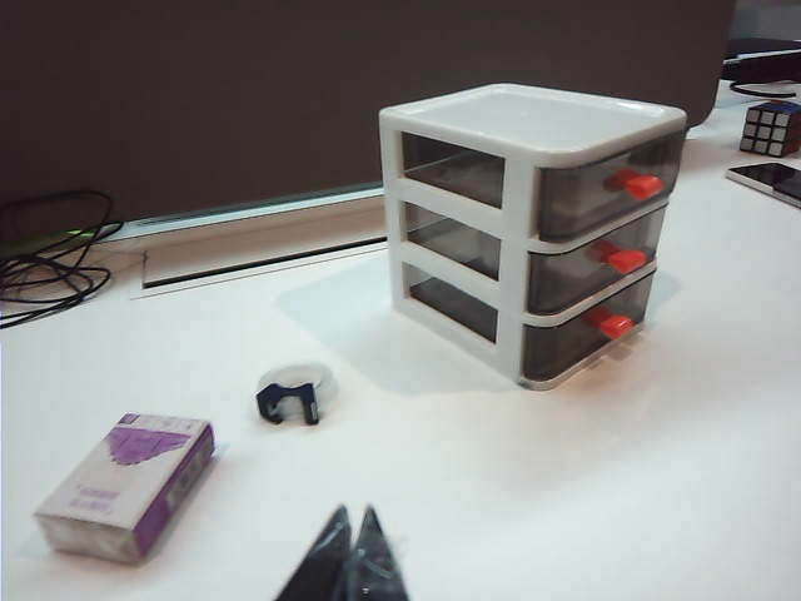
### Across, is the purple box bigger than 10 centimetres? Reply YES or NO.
NO

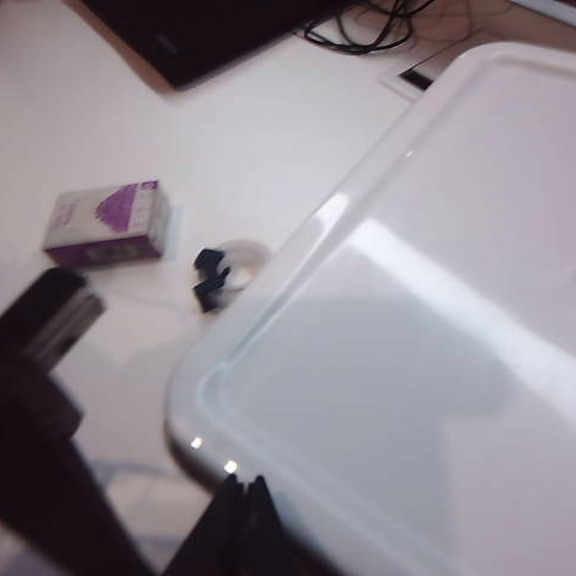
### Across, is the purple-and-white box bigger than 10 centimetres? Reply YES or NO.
NO

